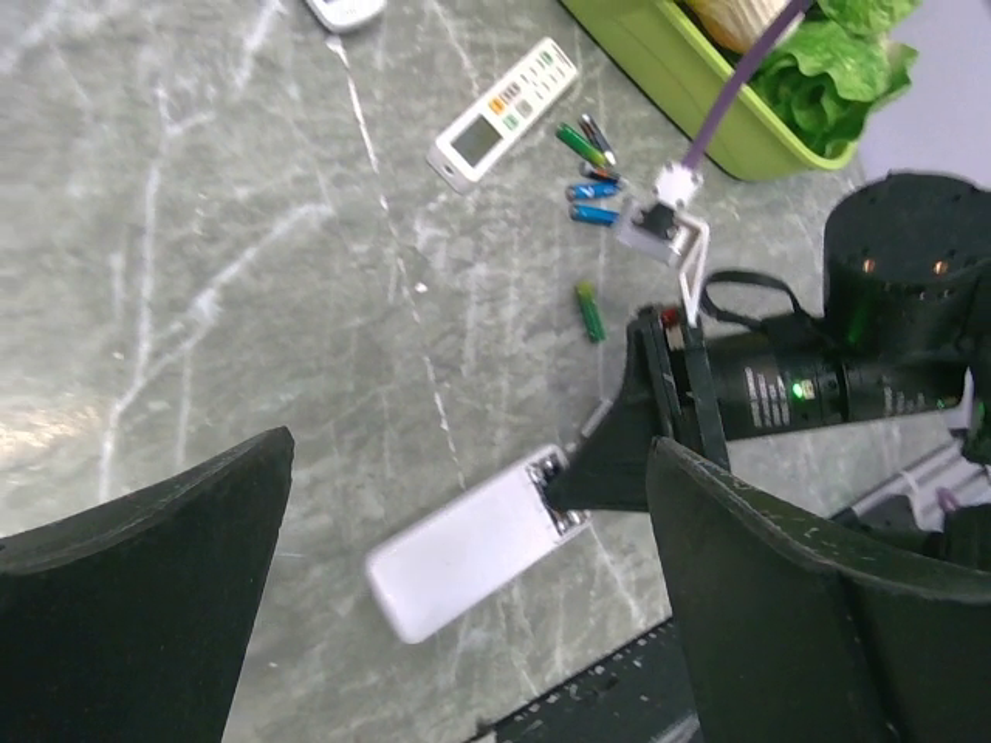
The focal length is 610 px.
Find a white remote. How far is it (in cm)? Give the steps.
Pixel: (466, 150)
Opposite edges: (483, 94), (522, 134)
Size in pixels = √((522 − 483)² + (134 − 94)²) = 56 px
Real size ≈ 3.6 cm
Depth = focal length × real size ÷ size in pixels = 610 × 3.6 ÷ 56 = 39.2 cm
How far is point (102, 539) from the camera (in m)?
0.08
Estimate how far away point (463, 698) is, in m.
0.34
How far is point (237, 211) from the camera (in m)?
0.32
